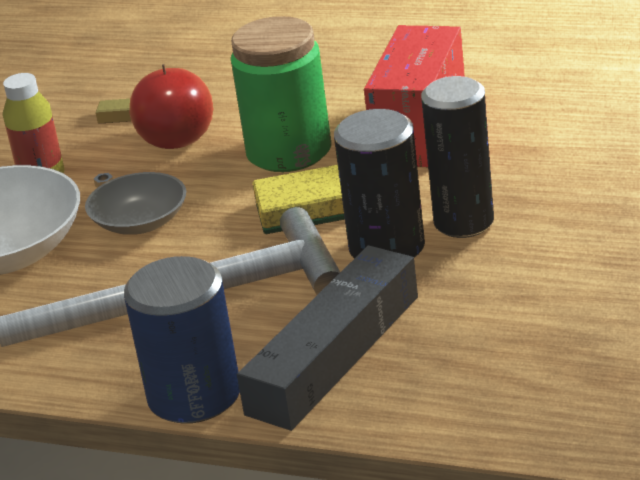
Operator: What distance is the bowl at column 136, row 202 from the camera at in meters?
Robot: I'd say 1.60 meters.
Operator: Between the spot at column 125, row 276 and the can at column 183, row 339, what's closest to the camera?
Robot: It's the can at column 183, row 339.
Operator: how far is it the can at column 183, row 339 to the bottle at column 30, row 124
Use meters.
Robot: Around 0.43 meters, point to point.
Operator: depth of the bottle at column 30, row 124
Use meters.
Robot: Somewhere near 1.62 meters.
